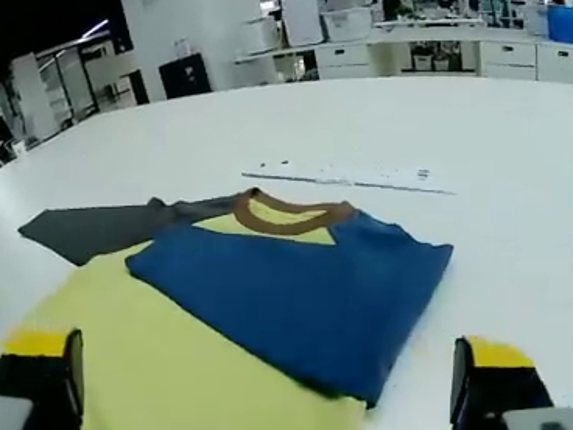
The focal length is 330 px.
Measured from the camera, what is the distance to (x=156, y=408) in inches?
7.21

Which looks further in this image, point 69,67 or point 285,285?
point 69,67

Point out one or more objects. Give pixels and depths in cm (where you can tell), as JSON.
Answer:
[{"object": "grey sleeve", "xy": [97, 228], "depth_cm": 42.6}, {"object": "blue panel", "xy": [299, 285], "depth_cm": 26.0}, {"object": "thin pale strip", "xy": [338, 181], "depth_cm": 41.0}, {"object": "desk", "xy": [556, 161]}, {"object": "garment", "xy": [214, 410], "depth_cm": 18.1}]

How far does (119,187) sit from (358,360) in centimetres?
52.3

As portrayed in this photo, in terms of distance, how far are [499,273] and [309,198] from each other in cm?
23.1

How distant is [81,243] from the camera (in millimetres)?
393

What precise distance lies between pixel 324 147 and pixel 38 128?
610.1 centimetres

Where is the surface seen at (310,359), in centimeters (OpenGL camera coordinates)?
(1.7, -9.3, -19.8)

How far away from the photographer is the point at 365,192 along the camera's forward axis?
37.8 cm

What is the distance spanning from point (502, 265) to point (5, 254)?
678 millimetres

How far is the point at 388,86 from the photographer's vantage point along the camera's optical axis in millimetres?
782

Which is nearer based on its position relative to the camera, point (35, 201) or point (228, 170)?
point (228, 170)

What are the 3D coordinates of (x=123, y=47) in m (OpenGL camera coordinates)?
(-1.774, 1.815, -2.940)

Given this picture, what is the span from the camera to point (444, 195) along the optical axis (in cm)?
33.7

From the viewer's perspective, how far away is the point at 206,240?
341 millimetres

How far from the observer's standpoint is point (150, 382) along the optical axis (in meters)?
0.202

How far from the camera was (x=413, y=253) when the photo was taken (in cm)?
26.7
